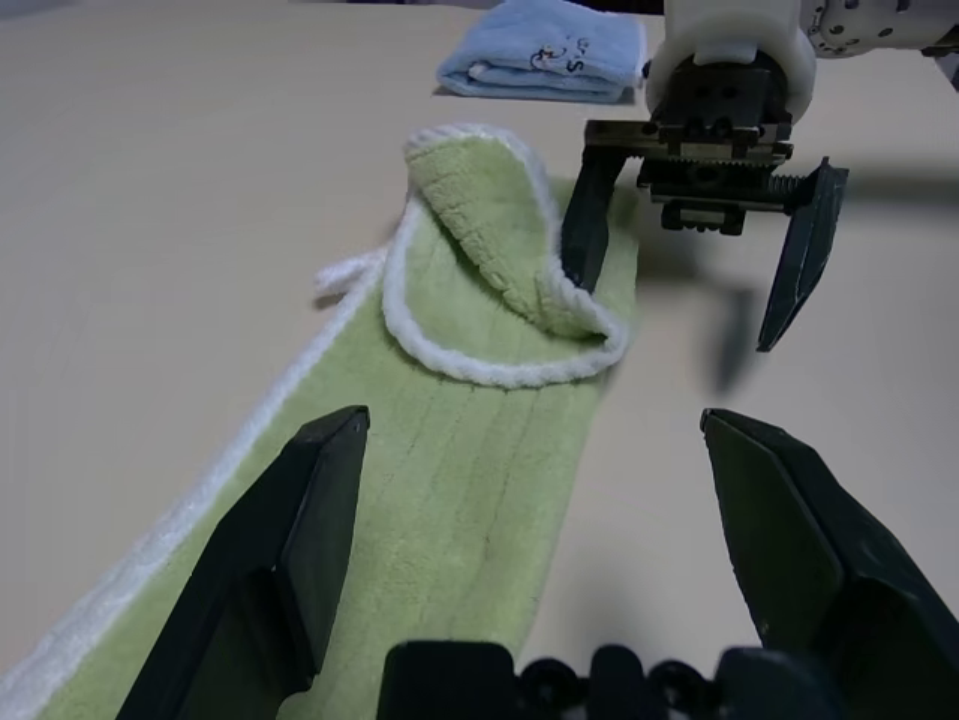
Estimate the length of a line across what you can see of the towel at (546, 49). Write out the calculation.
Actual size ≈ 15.4 cm
Edges: (460, 45), (644, 55)
Apparent size = √((644 - 460)² + (55 - 45)²) = 184 px
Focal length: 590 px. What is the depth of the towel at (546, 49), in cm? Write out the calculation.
Distance from the camera = focal length × actual size / apparent size = 590 × 15.4 / 184 = 49.4 cm
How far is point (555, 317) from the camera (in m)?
0.253
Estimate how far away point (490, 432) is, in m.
0.217
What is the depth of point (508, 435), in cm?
21.6
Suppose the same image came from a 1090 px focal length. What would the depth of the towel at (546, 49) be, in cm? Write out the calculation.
Distance from the camera = focal length × actual size / apparent size = 1090 × 15.4 / 184 = 91.2 cm
